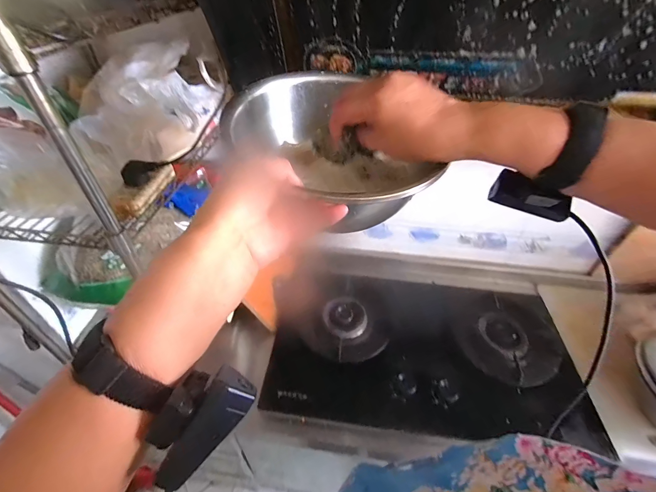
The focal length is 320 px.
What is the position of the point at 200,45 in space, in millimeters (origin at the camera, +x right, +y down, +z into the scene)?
(-239, -374, 576)

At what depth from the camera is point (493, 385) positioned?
74.3 cm

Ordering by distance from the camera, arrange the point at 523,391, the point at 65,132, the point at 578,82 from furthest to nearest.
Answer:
the point at 523,391, the point at 578,82, the point at 65,132

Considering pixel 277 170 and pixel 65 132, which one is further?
pixel 65 132

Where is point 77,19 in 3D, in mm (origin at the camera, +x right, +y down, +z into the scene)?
(-264, -239, 321)

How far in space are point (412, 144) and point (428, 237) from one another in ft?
2.394

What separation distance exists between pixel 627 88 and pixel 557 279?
62.6 cm

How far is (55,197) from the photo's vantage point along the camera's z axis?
45.4 cm

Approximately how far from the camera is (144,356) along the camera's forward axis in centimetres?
18.7

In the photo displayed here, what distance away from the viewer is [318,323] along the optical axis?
0.832m

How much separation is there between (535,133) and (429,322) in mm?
652

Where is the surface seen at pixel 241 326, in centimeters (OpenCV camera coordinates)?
(-26.3, 24.2, 96.5)

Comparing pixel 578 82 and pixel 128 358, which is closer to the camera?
pixel 128 358

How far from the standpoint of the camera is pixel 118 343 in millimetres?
186

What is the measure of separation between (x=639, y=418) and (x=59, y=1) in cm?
118.0

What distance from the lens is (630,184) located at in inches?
10.12

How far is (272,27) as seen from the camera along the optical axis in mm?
480

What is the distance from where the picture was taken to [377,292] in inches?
34.83

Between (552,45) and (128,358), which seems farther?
(552,45)

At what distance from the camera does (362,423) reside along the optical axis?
708 millimetres

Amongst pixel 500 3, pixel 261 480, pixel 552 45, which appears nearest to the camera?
pixel 500 3

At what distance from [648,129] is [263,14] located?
479 mm

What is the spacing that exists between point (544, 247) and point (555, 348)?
300mm
